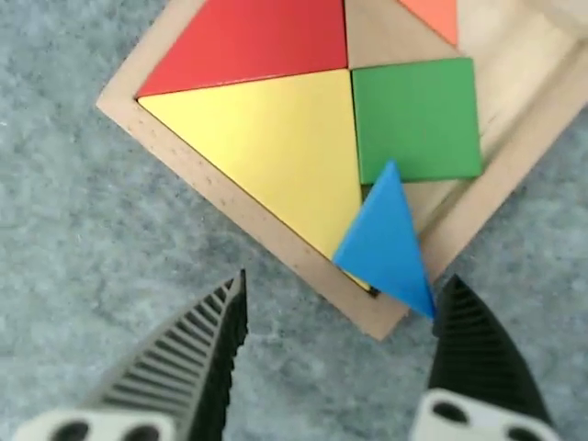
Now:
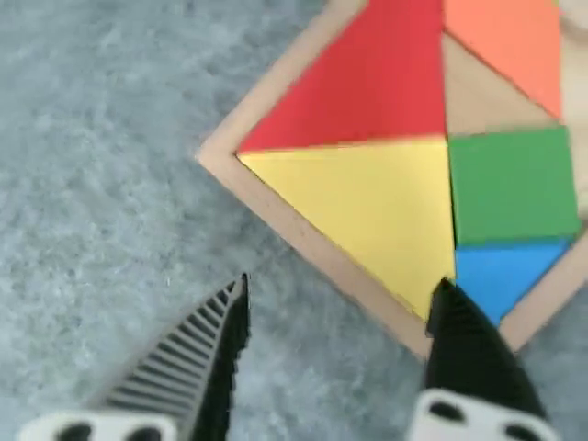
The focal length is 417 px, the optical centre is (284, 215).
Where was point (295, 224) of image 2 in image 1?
[202, 171]
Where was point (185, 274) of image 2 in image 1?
[95, 231]
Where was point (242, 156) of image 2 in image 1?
[143, 100]
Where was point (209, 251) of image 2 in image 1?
[119, 207]
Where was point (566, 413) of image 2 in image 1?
hidden
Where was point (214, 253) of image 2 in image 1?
[124, 208]
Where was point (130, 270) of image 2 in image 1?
[41, 231]
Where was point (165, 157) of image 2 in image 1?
[70, 110]
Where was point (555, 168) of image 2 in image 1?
[459, 94]
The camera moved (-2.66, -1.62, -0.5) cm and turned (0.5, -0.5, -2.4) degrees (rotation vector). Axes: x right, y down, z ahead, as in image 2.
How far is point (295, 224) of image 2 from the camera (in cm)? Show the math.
Match in image 1: (202, 171)
Lens distortion: small
With the camera's turn undone = (202, 171) rotated by (-0.5, 0.5, 2.4) degrees = (208, 171)
Disparity in x = 208 - 295 = -87 px
Pixels from centre = 208 - 284 = -76 px
Depth = (focal length · move right - pixels from centre · move ahead) / disparity = (417 · (-2.66) - (-76) · (-0.5)) / (-87) = (-1109.22 - 38) / (-87) = -1147.22 / (-87) = 13.2 cm
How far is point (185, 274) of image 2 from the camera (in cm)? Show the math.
Match in image 1: (95, 231)
Lens distortion: small
With the camera's turn undone = (95, 231) rotated by (-0.5, 0.5, 2.4) degrees = (99, 227)
Disparity in x = 99 - 185 = -86 px
Pixels from centre = 99 - 284 = -185 px
Depth = (focal length · move right - pixels from centre · move ahead) / disparity = (417 · (-2.66) - (-185) · (-0.5)) / (-86) = (-1109.22 - 92.5) / (-86) = -1201.72 / (-86) = 14.0 cm
